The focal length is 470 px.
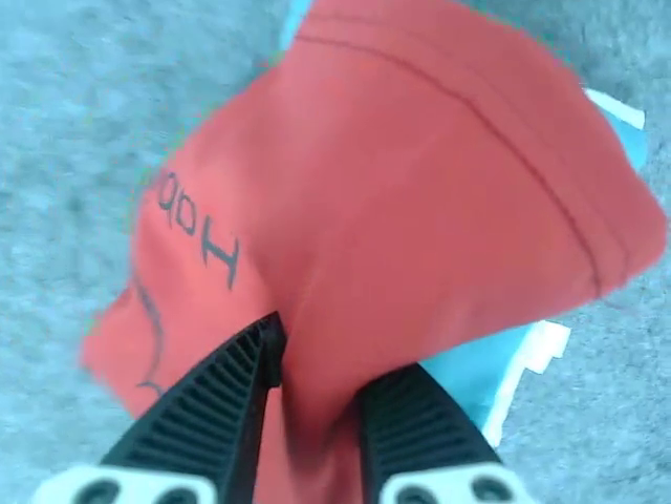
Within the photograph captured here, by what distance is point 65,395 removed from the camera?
9.18 inches

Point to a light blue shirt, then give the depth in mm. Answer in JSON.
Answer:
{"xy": [493, 368], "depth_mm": 192}

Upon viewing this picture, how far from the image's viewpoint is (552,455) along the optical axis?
252 millimetres

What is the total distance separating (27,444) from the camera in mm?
238

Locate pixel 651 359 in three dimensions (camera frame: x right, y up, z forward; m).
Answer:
(0.156, -0.055, 0.242)

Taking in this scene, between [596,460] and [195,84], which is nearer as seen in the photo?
[195,84]

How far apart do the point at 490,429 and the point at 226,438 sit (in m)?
0.14

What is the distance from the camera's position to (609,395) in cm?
24.5

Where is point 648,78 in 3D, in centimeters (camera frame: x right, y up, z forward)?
(13.6, 7.8, 21.3)

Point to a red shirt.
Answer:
[419,201]

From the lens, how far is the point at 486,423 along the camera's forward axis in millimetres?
195

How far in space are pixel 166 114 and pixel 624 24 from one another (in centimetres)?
20.5

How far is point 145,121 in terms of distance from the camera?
20.7cm

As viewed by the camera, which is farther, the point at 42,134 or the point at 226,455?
the point at 42,134

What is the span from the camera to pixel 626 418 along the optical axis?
249 millimetres

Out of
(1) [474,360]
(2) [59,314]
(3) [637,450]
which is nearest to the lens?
(1) [474,360]

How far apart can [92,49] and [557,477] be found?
30.7 cm

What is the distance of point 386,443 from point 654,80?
0.21 meters

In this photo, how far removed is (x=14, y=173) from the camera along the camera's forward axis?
210mm
